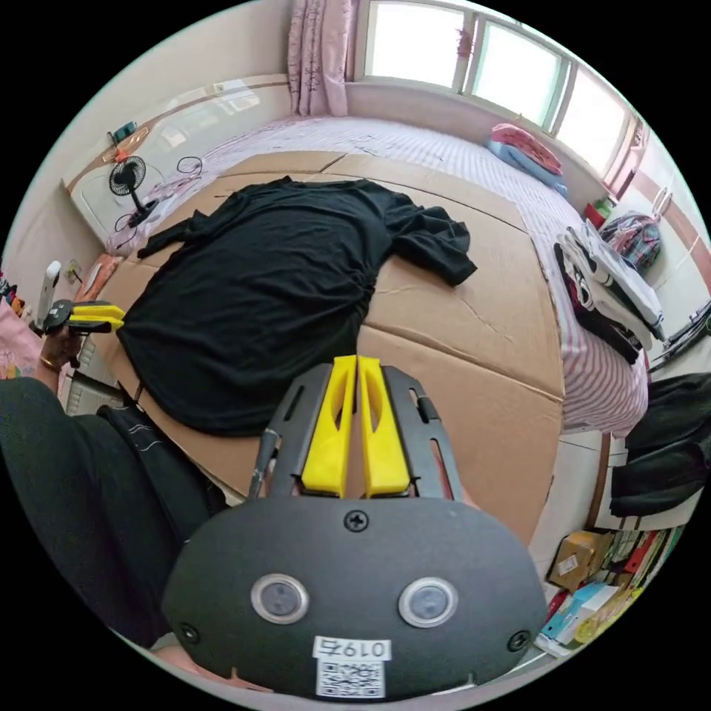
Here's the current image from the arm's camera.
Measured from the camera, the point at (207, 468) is 19.5 cm away.
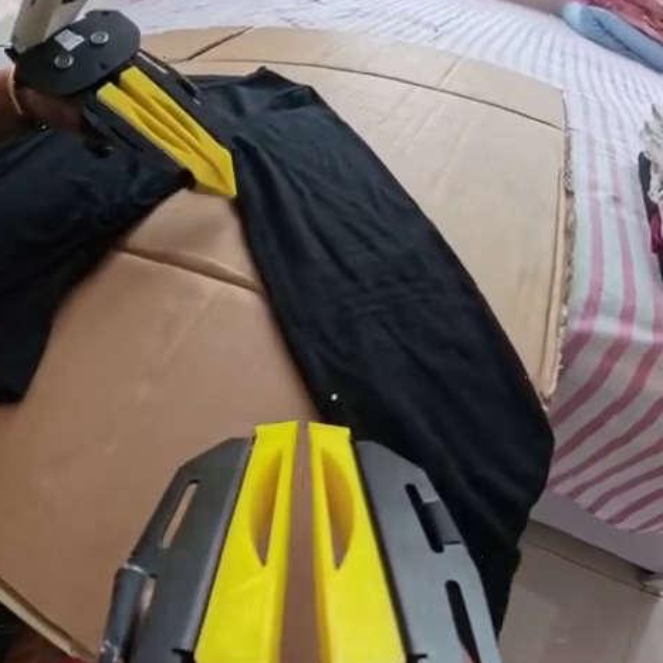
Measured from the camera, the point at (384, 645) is 5.2 cm away.
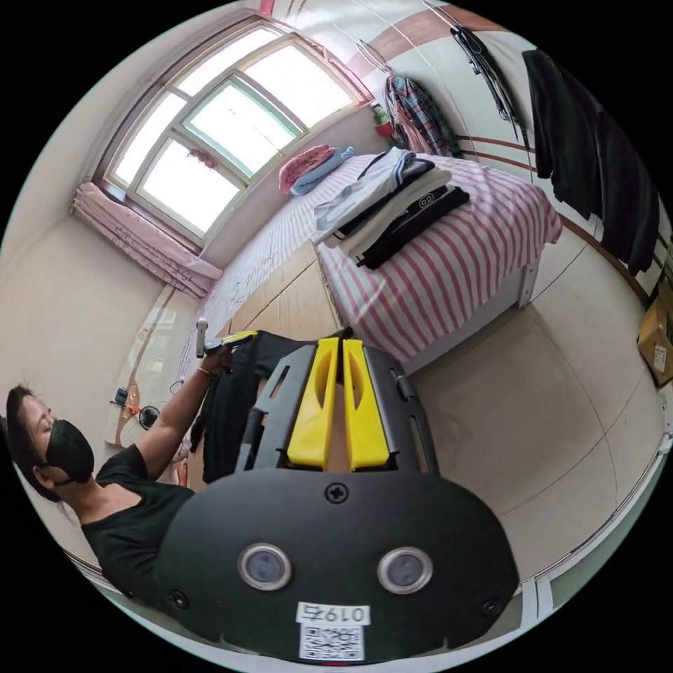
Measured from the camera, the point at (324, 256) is 69.3 cm away.
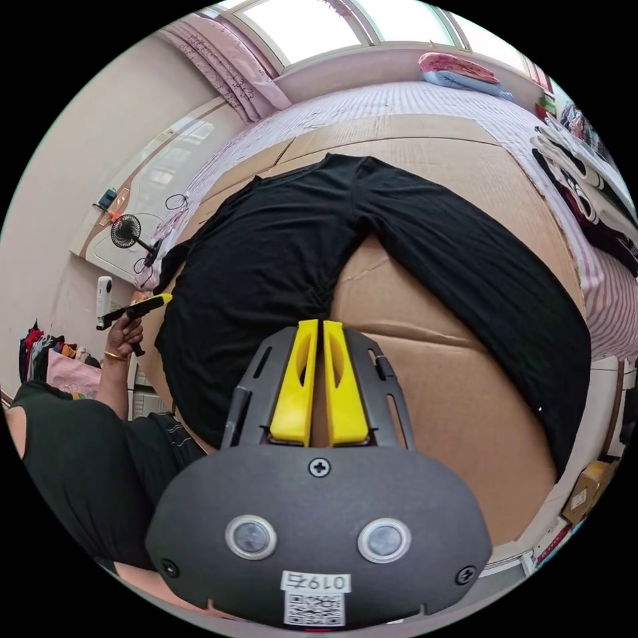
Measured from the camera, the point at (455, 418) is 12.7 cm away.
